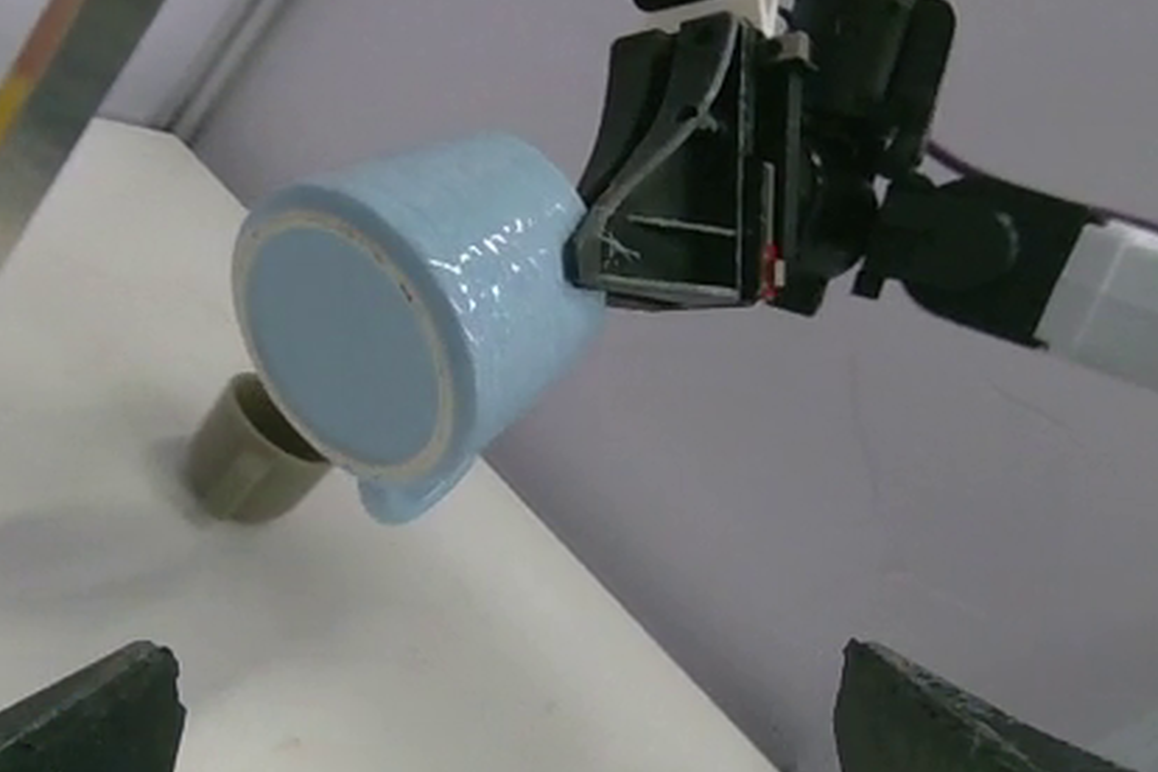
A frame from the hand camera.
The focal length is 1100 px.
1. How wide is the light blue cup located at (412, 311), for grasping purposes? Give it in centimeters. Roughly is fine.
Looks like 12 centimeters.
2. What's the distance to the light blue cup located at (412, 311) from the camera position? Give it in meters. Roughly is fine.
0.31 meters or so.
